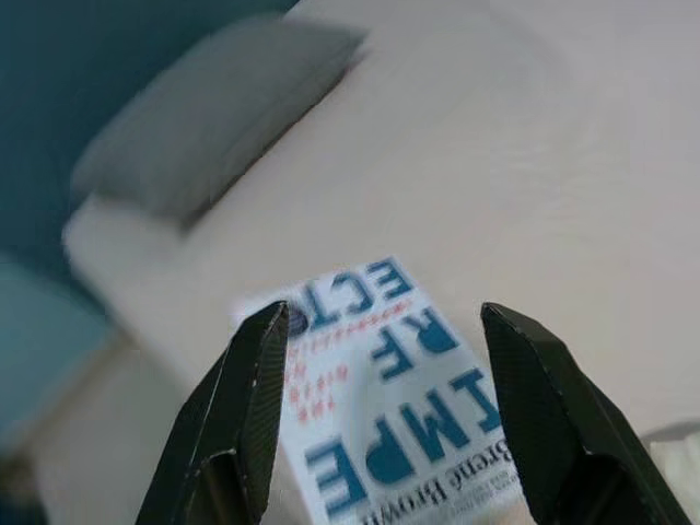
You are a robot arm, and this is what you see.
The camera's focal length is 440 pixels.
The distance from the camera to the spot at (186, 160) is 52.3 cm.
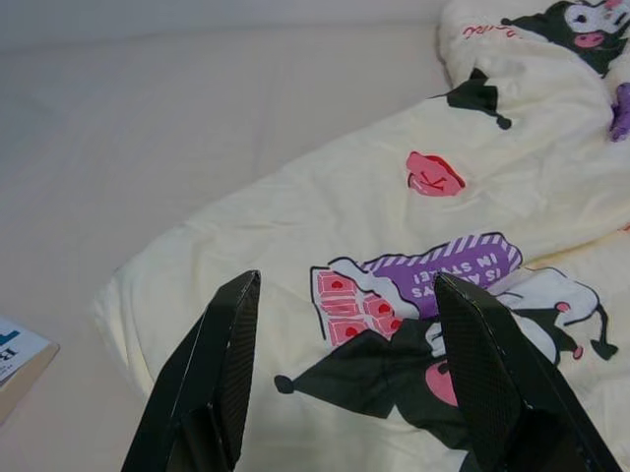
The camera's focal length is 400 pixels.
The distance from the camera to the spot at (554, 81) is 52.4 cm.
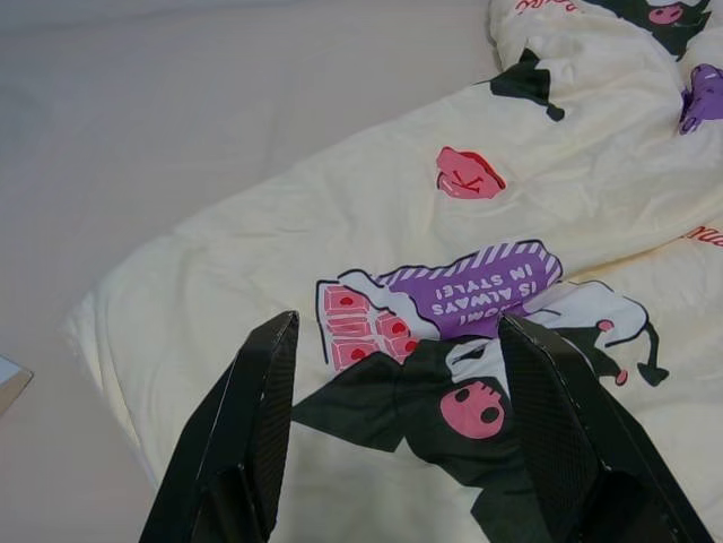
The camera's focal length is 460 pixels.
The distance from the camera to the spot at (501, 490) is 26.3 cm.
